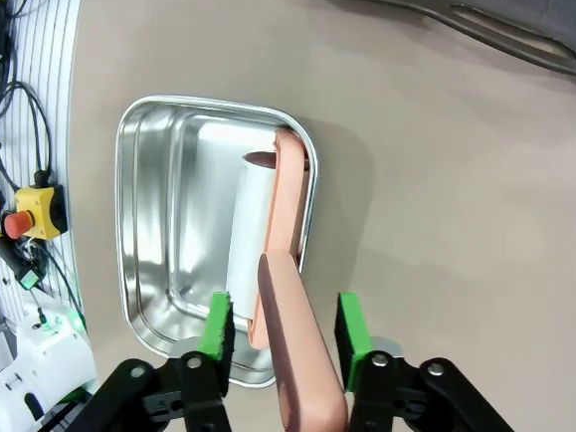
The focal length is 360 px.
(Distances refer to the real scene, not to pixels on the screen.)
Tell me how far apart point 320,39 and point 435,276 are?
0.569 ft

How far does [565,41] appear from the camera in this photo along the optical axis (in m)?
0.16

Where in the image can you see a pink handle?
(293, 356)

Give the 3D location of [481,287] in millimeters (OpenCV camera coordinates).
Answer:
(134, 49, 221)

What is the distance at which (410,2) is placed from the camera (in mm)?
164

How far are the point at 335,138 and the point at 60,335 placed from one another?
62.9 centimetres

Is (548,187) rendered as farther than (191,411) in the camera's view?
Yes

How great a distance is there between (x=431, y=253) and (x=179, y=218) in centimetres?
18.6

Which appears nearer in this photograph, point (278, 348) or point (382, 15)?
point (278, 348)

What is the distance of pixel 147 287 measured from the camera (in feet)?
0.87

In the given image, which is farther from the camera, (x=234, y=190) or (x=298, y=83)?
(x=234, y=190)

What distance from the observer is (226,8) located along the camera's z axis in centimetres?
21.9

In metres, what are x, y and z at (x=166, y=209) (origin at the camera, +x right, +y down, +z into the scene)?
(-0.092, -0.005, 0.264)

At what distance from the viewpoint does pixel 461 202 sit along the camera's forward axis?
21.2 centimetres

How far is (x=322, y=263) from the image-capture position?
0.823 ft

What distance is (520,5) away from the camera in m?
0.16

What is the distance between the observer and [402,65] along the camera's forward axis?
20.0cm

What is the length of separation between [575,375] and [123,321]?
429mm
